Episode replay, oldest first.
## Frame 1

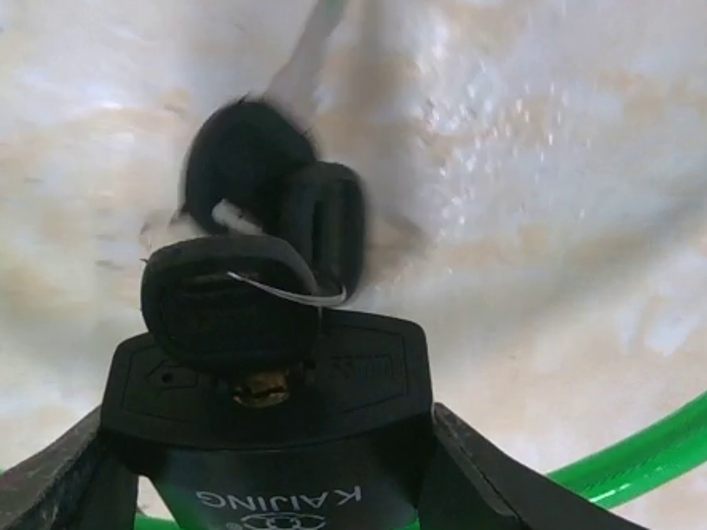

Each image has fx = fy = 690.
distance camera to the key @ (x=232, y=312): 10.0 centimetres
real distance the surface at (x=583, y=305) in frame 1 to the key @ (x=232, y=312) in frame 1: 11.9 centimetres
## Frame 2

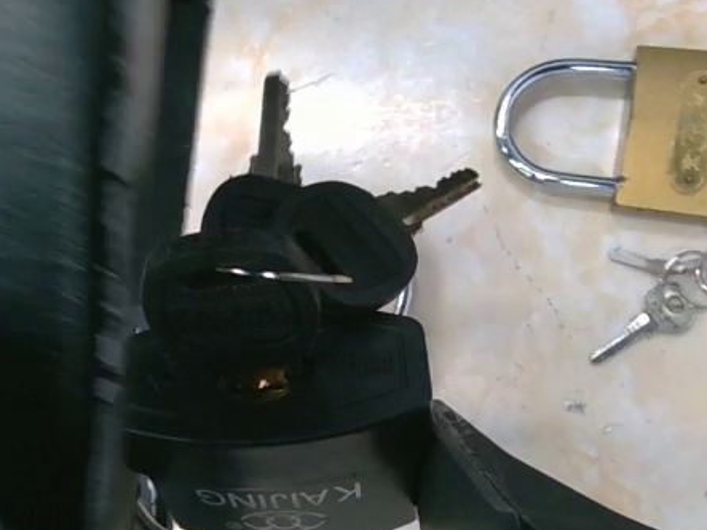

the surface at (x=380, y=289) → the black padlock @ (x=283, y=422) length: 2.9 centimetres
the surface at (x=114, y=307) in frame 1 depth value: 17.7 centimetres
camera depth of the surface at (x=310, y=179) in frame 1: 13.0 centimetres
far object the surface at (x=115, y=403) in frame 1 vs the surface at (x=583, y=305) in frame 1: The surface at (x=583, y=305) in frame 1
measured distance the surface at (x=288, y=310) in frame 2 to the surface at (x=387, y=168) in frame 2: 20.9 centimetres
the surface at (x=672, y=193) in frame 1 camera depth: 17.7 centimetres
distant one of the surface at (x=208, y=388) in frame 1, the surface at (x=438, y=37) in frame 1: The surface at (x=438, y=37) in frame 1
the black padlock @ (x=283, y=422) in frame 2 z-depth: 10.6 centimetres
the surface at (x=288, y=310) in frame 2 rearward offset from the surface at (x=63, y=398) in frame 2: 4.0 centimetres
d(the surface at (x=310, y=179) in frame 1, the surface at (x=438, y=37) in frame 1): 4.9 centimetres
